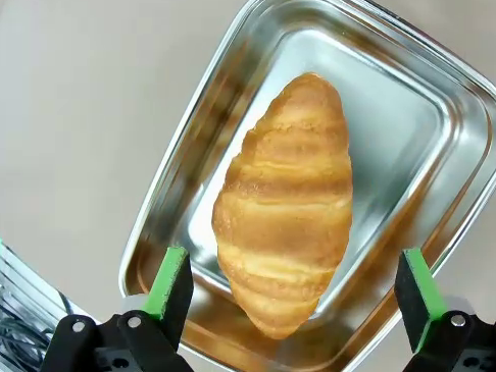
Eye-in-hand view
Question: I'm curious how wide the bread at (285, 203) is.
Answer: 63 mm

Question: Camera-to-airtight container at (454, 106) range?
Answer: 178 mm

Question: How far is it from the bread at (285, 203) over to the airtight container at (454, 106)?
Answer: 99 mm

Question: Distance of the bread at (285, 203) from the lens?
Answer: 159 mm

